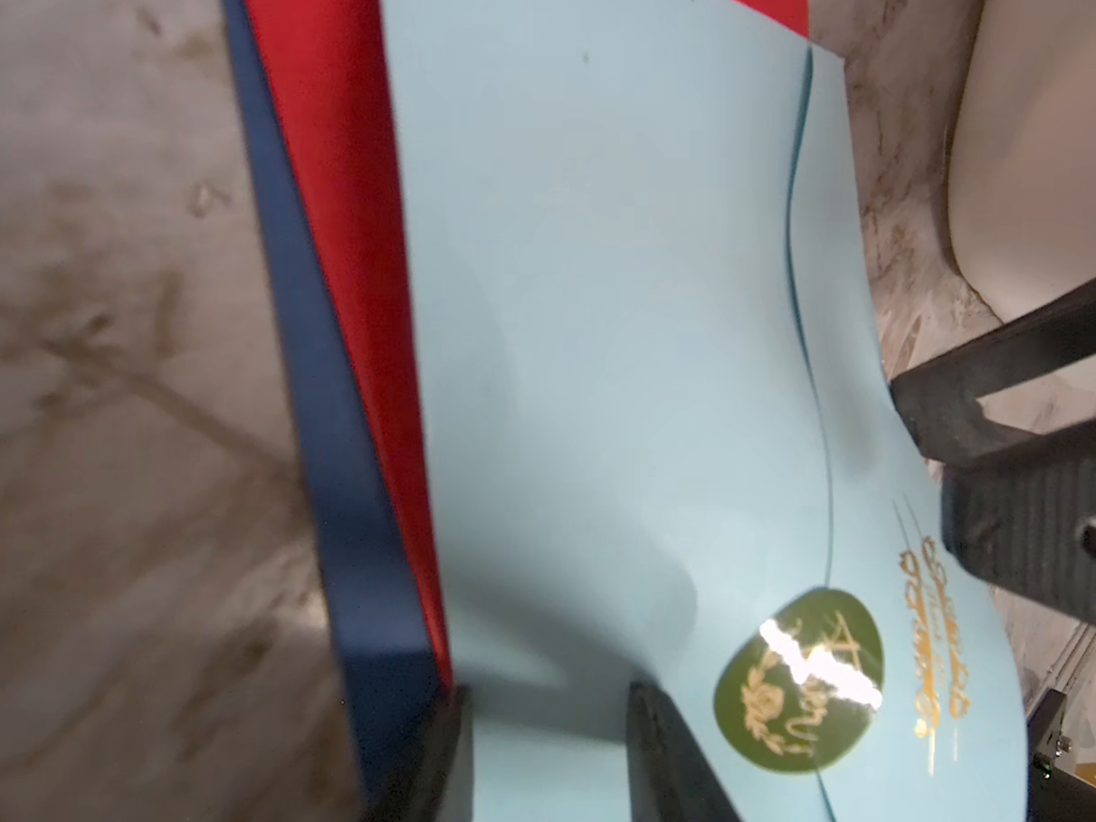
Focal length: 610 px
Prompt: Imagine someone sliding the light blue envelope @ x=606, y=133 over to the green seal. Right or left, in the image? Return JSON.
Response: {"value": "right"}

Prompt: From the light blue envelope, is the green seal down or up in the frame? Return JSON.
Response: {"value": "down"}

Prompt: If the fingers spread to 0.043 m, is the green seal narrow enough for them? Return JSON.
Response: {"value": true}

